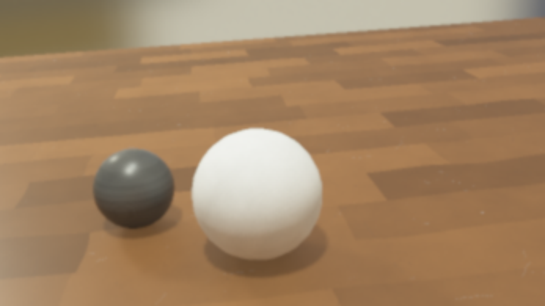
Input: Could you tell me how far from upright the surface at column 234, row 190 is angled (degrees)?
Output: 27 deg
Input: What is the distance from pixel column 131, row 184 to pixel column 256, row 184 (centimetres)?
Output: 7.3 cm
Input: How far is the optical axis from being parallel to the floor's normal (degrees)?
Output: 69 deg
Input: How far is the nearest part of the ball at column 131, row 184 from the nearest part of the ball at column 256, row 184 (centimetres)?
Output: 2.2 cm
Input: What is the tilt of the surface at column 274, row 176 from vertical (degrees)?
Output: 37 deg
